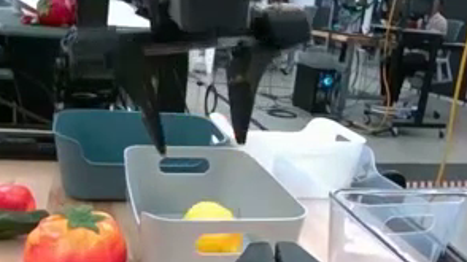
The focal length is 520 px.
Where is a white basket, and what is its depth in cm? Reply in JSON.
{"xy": [205, 173], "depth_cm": 58.1}
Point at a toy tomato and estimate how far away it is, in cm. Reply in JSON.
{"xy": [75, 250], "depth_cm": 39.2}
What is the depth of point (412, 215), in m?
0.477
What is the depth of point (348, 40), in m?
4.518
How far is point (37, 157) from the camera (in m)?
0.762
